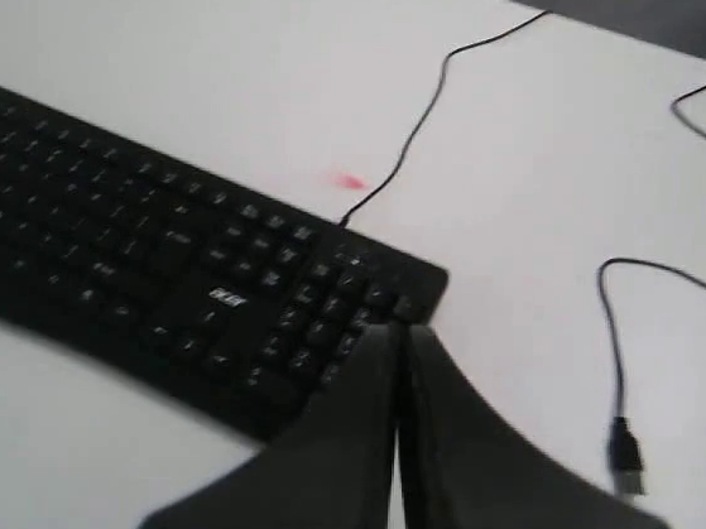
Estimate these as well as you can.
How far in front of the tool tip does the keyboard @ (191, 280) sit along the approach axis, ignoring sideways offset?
approximately 239 millimeters
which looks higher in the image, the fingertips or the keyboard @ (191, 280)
the keyboard @ (191, 280)
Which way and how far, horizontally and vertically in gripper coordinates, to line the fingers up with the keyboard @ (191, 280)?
118 millimeters to the left / 85 millimeters down
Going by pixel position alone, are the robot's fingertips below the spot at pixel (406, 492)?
no
